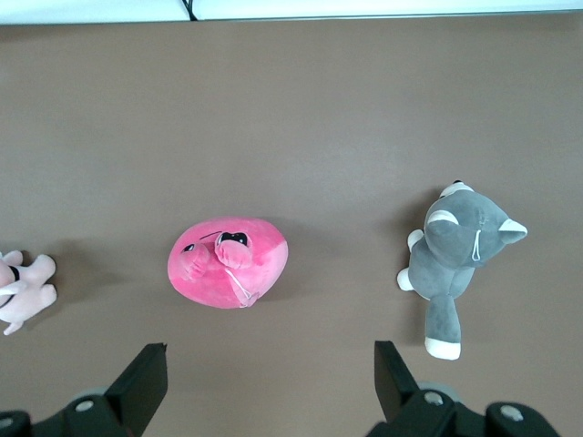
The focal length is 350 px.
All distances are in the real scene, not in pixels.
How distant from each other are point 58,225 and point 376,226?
1.917ft

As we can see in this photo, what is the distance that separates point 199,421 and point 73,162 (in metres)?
0.539

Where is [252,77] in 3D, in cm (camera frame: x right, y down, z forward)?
(-7.3, -25.5, 63.0)

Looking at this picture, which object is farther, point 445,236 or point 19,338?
point 19,338

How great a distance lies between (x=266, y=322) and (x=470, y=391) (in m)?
0.406

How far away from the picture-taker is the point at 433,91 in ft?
2.063

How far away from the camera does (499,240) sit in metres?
0.497

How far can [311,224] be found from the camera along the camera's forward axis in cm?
64.3

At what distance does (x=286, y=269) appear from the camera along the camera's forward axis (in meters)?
0.648

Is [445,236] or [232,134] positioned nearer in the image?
[445,236]

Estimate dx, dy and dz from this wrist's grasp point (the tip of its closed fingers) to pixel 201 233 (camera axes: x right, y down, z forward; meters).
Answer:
(-0.122, -0.040, 0.344)

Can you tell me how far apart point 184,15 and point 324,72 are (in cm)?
26.8

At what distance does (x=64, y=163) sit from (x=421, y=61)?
2.207ft

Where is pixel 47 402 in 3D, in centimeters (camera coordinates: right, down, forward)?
(-46.6, 34.7, 66.2)

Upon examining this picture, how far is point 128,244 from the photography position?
2.118 feet

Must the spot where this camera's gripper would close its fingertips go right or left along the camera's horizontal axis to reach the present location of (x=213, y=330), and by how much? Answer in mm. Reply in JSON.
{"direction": "left", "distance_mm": 138}

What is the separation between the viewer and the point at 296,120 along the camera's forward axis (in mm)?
633

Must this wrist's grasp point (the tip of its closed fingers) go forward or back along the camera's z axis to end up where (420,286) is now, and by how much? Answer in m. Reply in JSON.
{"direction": "forward", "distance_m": 0.421}

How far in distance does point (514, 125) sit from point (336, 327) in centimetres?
48.9

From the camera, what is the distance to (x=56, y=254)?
64.7 centimetres

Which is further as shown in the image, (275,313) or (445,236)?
(275,313)

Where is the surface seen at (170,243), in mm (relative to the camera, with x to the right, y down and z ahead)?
(-225, 43, 645)

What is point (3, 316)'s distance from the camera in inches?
22.77

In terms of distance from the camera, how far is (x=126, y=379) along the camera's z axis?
0.393ft

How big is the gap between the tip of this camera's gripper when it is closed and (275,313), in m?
0.502
